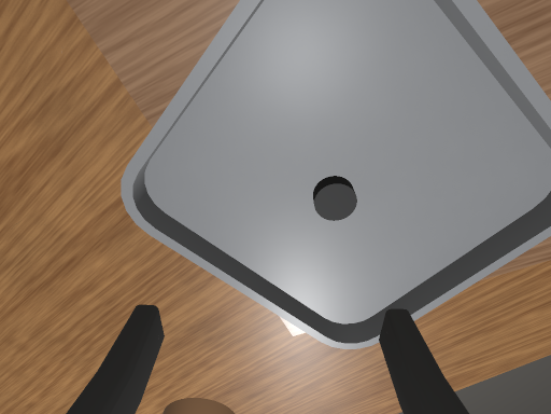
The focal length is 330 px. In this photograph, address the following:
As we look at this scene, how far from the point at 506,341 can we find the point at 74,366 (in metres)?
0.438

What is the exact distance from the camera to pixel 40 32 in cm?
19.3

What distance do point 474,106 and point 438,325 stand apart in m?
0.203

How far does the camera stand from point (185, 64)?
19.8 centimetres

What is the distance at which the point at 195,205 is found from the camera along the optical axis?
244 millimetres

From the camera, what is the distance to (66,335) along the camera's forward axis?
0.329 metres

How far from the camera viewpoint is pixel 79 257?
0.910ft

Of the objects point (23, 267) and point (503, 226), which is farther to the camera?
point (23, 267)

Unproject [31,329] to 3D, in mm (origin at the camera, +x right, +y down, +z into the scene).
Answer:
(-239, 120, 325)

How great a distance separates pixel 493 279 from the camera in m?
0.279

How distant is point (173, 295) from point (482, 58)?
0.940 feet

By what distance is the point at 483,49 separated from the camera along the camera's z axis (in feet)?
0.573

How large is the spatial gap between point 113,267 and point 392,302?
0.794 ft

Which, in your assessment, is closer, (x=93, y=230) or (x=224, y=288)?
(x=93, y=230)

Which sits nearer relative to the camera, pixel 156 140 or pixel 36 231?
pixel 156 140

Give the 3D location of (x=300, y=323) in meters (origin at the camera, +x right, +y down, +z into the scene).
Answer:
(0.021, 0.097, 0.275)

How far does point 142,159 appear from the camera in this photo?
0.669 feet

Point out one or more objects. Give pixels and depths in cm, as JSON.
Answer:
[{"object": "tray", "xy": [363, 120], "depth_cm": 21.0}, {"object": "cap", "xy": [334, 198], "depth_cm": 22.5}]
